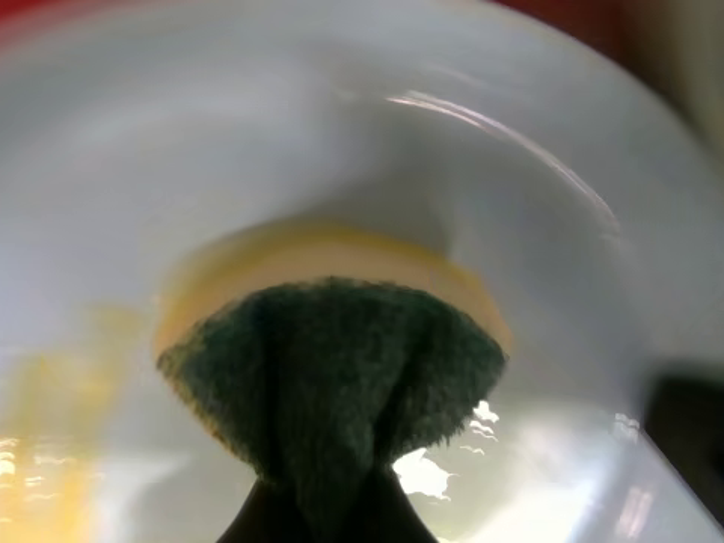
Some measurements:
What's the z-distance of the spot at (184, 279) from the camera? I'd estimate 8.3 centimeters.
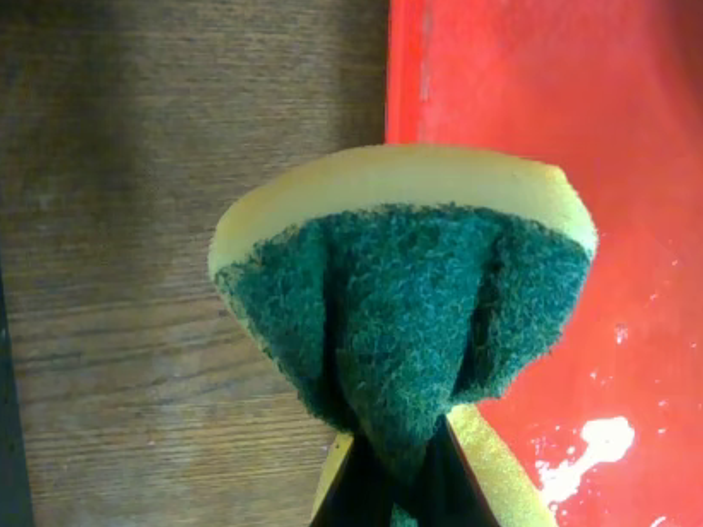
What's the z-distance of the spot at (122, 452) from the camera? I'd estimate 19.5 centimeters.
